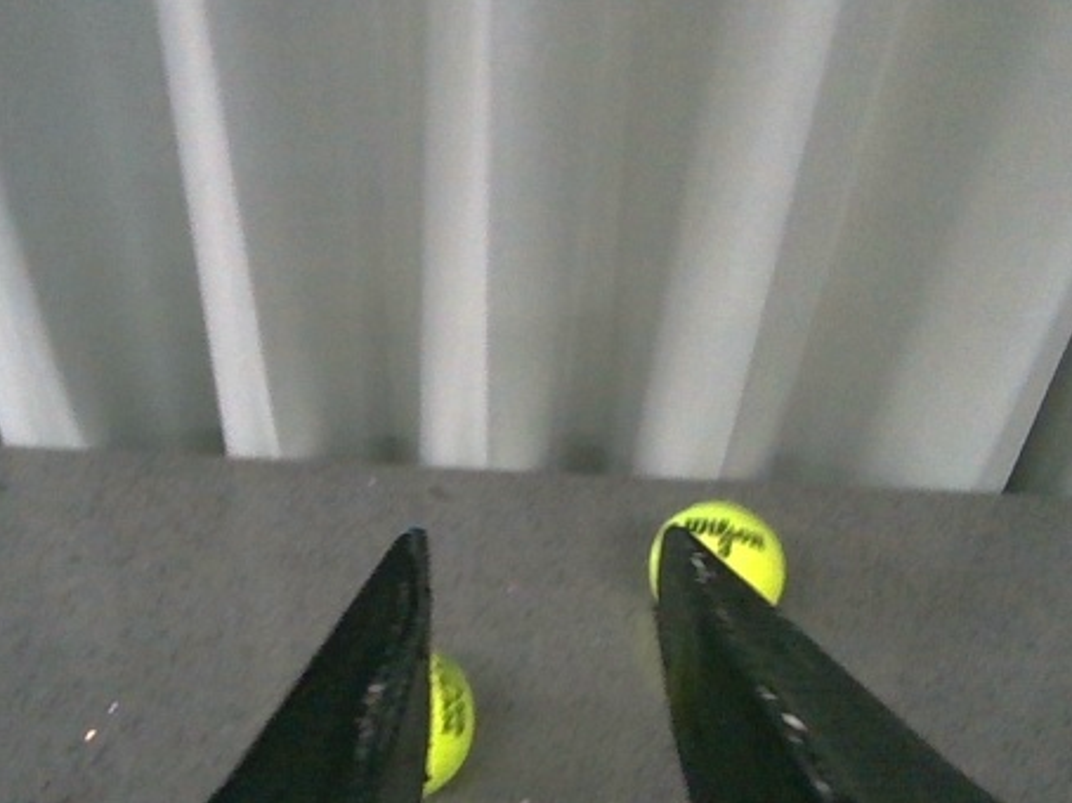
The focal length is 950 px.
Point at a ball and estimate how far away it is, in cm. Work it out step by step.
Position in the image: (452, 704)
Endpoints: (447, 784), (454, 661)
Size in the image = √((454 - 447)² + (784 - 661)²) = 123 px
Physical size ≈ 5.2 cm
Depth = focal length × physical size / size in the image = 950 × 5.2 / 123 = 40.2 cm
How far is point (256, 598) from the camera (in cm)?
52.1
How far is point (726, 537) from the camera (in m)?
0.490
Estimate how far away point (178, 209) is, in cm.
55.0
